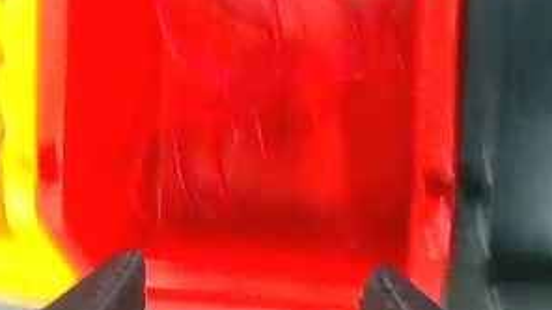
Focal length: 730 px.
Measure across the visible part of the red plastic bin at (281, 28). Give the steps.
Actual span ≈ 11.7 cm
Endpoints: (42, 24), (456, 31)
Span in pixels = √((456 − 42)² + (31 − 24)²) = 414 px
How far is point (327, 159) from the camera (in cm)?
27.6
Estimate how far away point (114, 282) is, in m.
0.13
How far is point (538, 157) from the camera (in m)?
0.26
